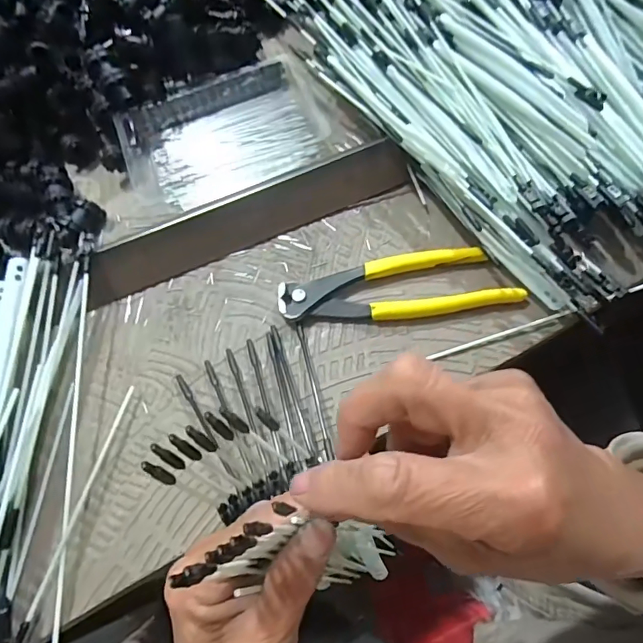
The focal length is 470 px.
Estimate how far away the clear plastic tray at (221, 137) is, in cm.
37.6
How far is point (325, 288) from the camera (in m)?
0.322
